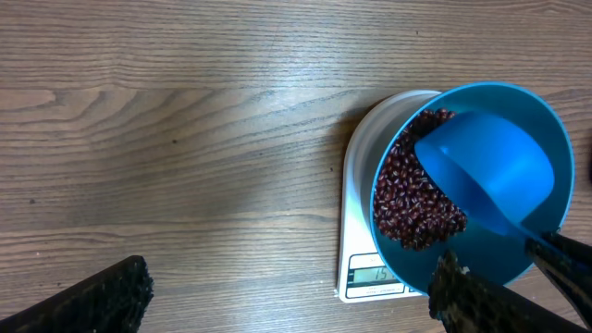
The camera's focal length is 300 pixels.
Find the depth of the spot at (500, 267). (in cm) 24.9 centimetres
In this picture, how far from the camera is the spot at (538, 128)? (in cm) 23.5 centimetres
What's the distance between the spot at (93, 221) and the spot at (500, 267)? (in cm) 36.2 centimetres
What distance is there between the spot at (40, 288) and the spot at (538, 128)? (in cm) 45.7 centimetres
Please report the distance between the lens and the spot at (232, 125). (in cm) 28.3 centimetres
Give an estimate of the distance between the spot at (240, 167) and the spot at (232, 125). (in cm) 4.1 centimetres
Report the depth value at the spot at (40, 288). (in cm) 27.8 centimetres
